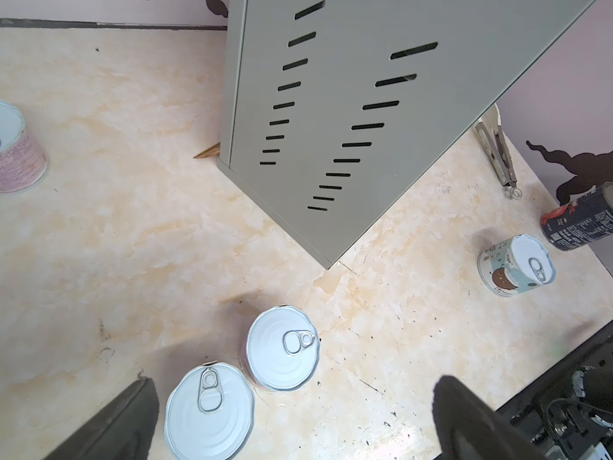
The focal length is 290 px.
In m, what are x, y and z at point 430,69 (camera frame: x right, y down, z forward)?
(0.075, -0.092, 0.183)

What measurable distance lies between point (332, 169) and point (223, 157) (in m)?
0.177

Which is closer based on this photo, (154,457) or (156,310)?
(154,457)

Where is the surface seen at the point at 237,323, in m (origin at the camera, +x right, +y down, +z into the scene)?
(-0.081, 0.101, 0.339)

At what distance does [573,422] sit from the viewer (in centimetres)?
40.1

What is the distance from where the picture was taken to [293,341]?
11.46 inches

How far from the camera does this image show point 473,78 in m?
0.173

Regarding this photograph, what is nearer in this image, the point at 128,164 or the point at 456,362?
the point at 128,164

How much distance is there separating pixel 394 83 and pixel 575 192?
696 millimetres

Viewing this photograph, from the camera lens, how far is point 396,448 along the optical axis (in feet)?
1.105

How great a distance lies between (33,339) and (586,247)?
872mm

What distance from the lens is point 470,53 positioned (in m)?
0.167

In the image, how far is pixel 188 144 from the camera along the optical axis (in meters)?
0.420

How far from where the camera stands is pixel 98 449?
6.8 centimetres

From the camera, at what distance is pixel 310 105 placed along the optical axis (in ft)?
0.834

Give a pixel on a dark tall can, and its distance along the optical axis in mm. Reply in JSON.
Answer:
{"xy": [593, 215], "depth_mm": 505}

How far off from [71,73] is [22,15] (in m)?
0.148

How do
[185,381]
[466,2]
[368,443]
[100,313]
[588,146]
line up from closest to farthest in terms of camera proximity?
[466,2] → [185,381] → [100,313] → [368,443] → [588,146]
